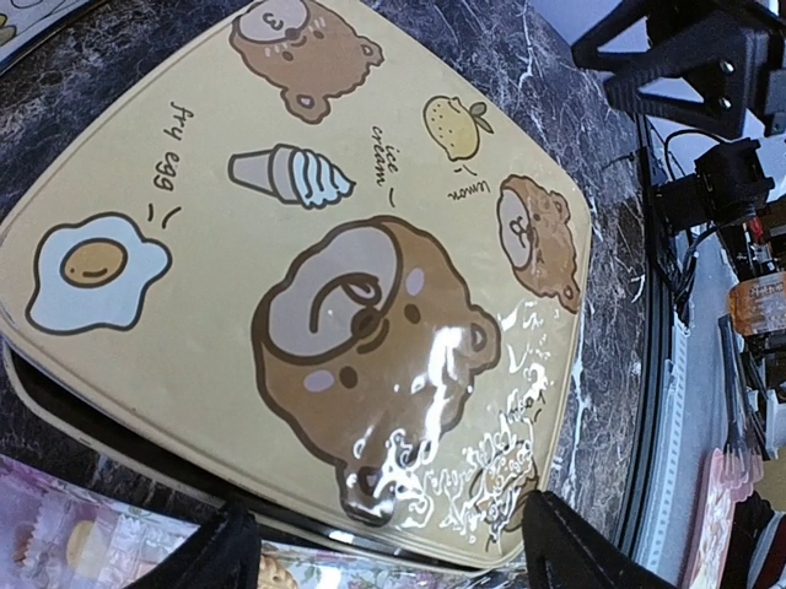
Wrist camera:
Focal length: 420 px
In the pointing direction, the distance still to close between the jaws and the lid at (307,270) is 4 cm.
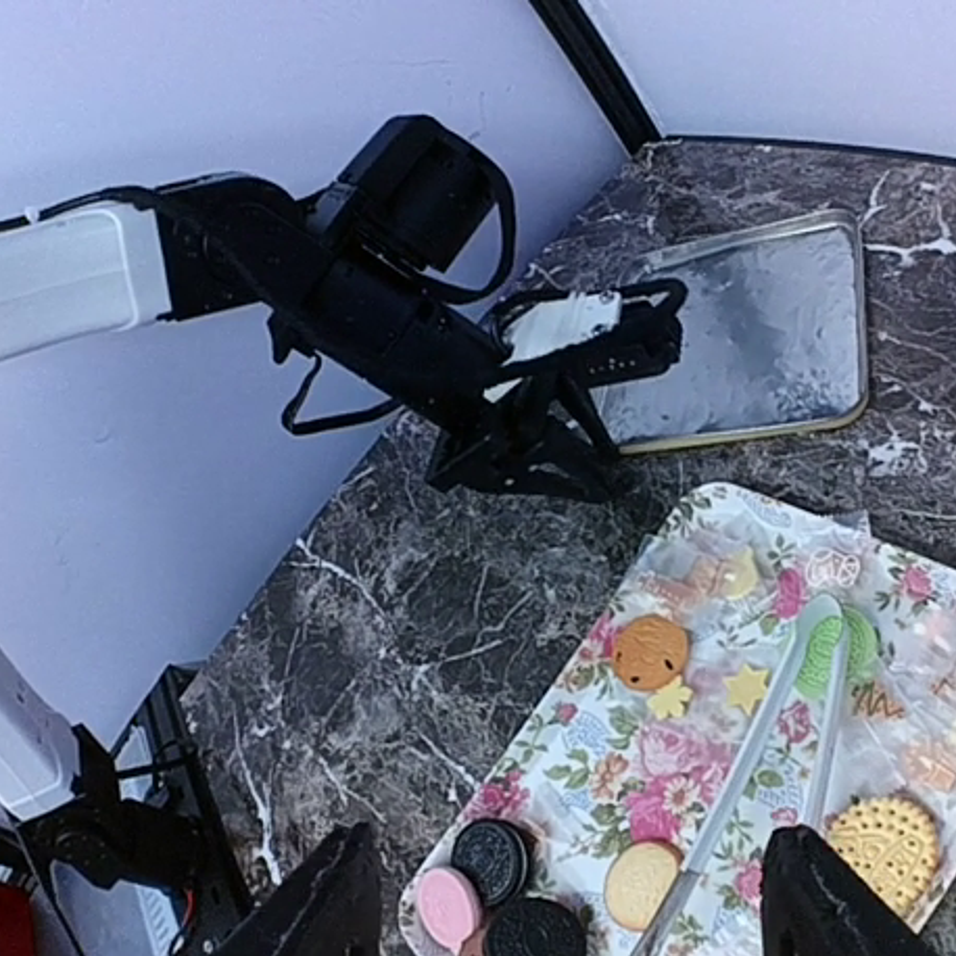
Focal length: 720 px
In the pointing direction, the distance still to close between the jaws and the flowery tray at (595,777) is 18 cm.
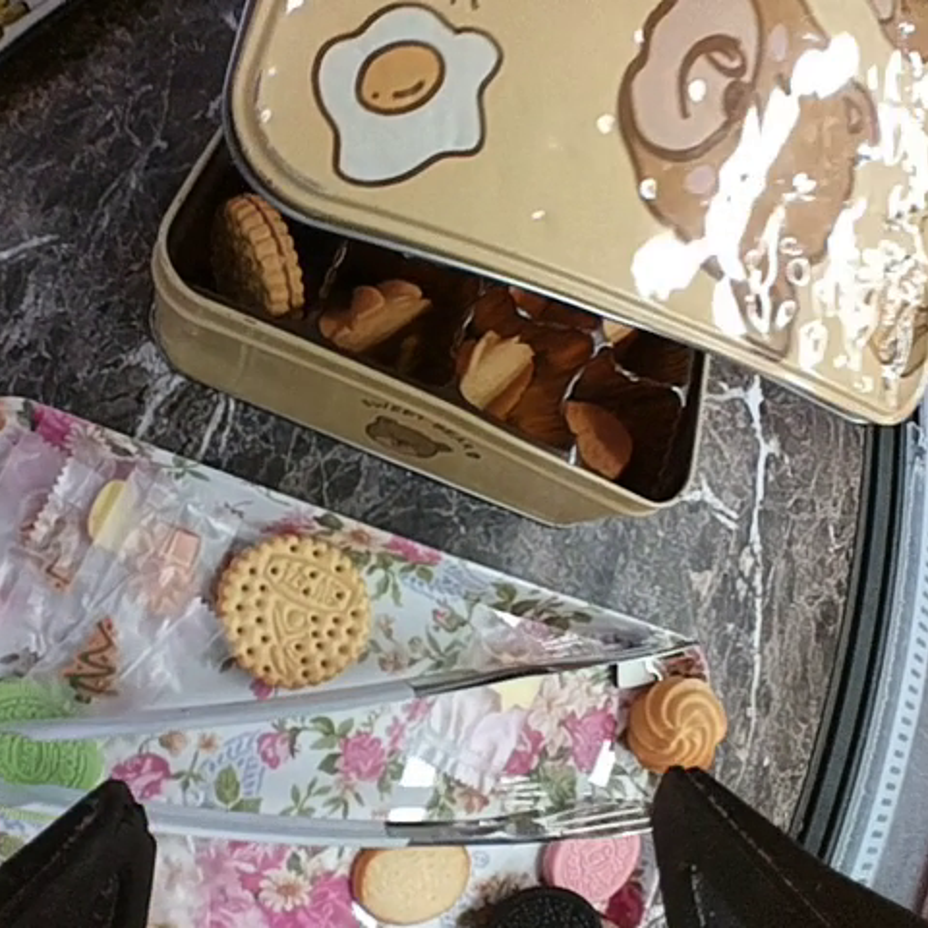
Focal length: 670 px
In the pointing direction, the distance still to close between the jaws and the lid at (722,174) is 6 cm.
